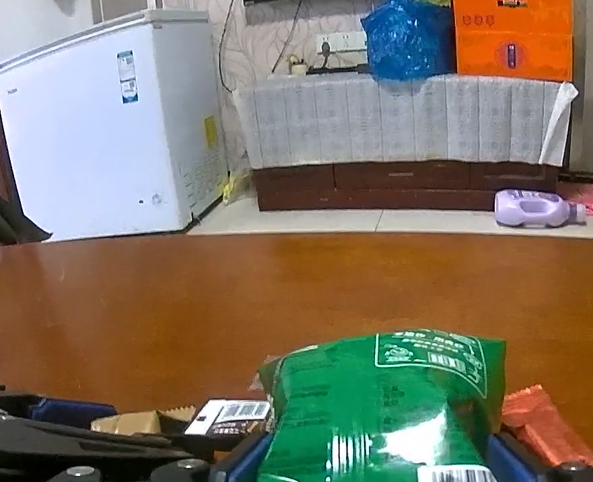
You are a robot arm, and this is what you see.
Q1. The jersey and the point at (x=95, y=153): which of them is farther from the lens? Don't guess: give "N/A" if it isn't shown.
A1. N/A

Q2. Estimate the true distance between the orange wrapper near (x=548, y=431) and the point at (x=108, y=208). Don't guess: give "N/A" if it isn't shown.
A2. Roughly 200 cm

